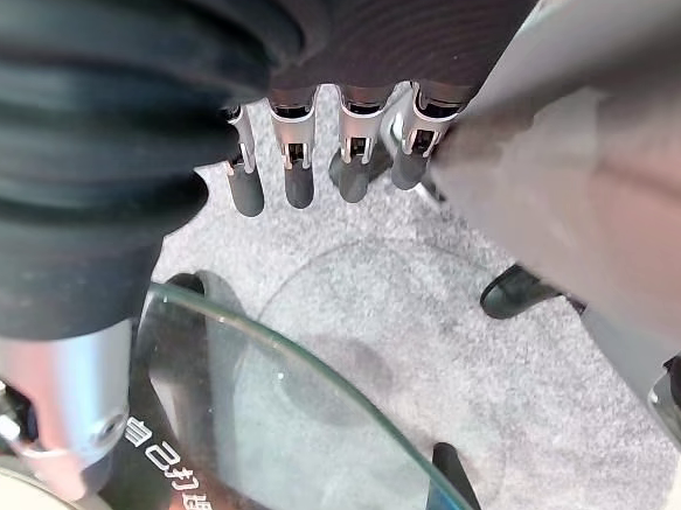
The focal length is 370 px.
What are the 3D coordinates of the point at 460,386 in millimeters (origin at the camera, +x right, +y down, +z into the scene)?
(224, 247, 687)

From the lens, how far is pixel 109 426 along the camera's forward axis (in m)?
0.06

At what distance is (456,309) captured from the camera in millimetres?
632

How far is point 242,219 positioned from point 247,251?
0.06 metres

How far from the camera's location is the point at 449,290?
2.035 feet

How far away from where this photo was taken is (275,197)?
1.958 ft

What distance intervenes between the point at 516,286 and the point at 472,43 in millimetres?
572

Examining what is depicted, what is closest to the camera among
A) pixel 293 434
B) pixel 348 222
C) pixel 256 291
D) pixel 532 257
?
pixel 532 257

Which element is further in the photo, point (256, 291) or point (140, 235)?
point (256, 291)

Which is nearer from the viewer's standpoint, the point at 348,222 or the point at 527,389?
the point at 348,222

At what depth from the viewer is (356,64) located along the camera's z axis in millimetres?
71

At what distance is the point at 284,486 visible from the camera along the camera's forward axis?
0.29 metres

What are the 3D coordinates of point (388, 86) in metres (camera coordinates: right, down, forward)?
(0.010, -0.036, 0.083)

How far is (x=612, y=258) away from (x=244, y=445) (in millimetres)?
281

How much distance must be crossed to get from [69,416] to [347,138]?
0.372ft

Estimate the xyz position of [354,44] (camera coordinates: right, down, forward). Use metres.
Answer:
(0.002, -0.035, 0.065)

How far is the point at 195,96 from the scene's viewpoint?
0.05 metres

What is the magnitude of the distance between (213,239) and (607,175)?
2.082ft

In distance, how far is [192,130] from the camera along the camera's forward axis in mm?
47

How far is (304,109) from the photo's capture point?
0.11 meters

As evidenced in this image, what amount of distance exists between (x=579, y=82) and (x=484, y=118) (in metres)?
0.04

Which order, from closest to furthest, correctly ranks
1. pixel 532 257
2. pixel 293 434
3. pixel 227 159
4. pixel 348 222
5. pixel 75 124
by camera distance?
pixel 75 124 < pixel 227 159 < pixel 532 257 < pixel 293 434 < pixel 348 222

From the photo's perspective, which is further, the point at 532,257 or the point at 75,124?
the point at 532,257
